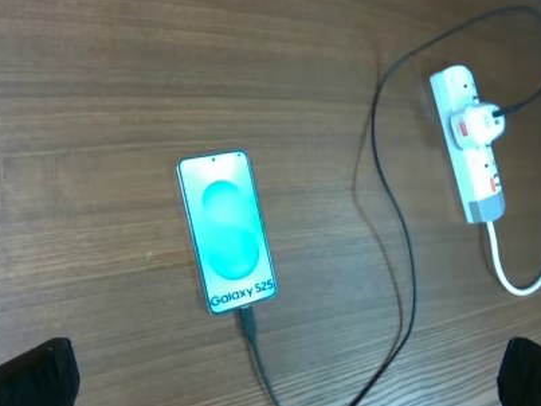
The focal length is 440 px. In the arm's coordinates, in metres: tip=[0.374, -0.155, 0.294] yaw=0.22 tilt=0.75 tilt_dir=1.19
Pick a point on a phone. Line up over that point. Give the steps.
Phone: at (215, 176)
Spot straight below the gripper: (119, 289)
Offset right in the picture ≈ 0.079 m
Offset up in the picture ≈ 0.105 m
Picture right, in the arm's axes = (cos(yaw), sin(yaw)) = (cos(0.22), sin(0.22)) = (0.976, 0.218)
Picture up, in the arm's axes = (-sin(yaw), cos(yaw)) = (-0.218, 0.976)
Move = offset right · picture right + offset up · picture up = 0.079 · (0.976, 0.218) + 0.105 · (-0.218, 0.976) = (0.054, 0.120) m
New position = tip + move = (0.374, -0.155) + (0.054, 0.120) = (0.428, -0.035) m
Distance to move = √(0.054² + 0.120²) = 0.132 m
Lined up already (within 0.02 m)? 0.132 ≥ 0.02, so no
